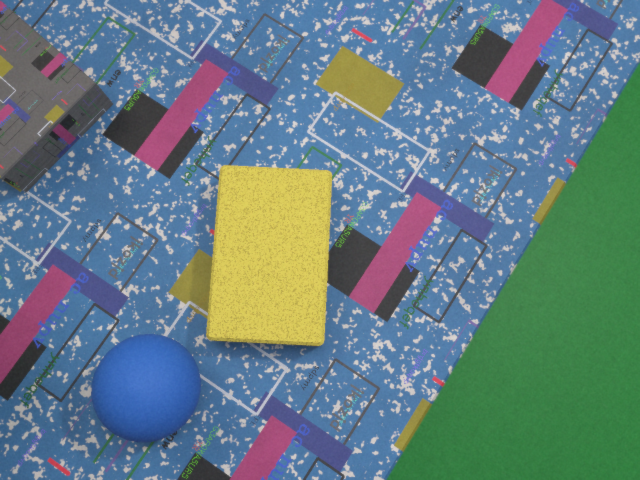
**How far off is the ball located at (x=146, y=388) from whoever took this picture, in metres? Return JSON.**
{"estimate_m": 0.335}

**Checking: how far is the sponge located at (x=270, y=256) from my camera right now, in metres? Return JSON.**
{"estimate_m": 0.384}

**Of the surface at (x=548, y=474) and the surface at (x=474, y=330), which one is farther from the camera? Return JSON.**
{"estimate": "surface at (x=548, y=474)"}

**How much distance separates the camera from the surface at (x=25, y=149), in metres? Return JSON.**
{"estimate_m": 0.387}

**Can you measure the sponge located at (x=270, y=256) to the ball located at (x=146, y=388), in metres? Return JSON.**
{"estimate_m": 0.108}

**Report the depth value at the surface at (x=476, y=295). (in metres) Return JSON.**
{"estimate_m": 0.408}

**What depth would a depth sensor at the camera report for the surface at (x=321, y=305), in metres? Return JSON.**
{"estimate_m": 0.378}

